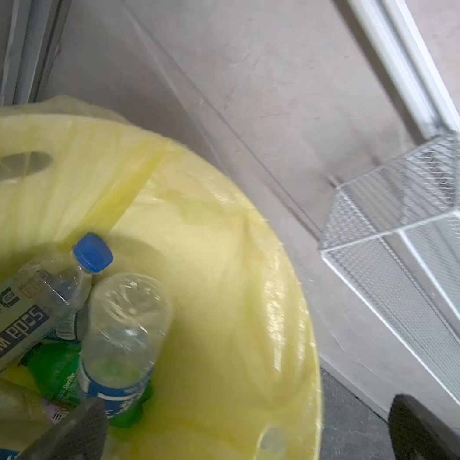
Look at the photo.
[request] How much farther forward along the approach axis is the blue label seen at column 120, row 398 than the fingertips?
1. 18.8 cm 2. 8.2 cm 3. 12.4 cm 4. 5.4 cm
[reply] 3.
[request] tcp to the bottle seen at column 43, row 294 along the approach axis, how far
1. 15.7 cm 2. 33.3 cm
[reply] 1.
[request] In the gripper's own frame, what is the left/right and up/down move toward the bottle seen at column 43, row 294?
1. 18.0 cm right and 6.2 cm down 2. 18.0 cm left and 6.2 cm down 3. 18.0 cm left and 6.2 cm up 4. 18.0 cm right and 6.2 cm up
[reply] 2.
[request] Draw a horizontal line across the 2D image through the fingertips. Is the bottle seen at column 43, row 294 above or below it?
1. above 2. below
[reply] 1.
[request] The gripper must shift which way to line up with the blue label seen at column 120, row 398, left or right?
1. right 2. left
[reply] 2.
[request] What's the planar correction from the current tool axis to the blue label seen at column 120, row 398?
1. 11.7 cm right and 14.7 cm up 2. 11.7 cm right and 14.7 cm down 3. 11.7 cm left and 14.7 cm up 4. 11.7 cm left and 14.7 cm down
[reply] 4.
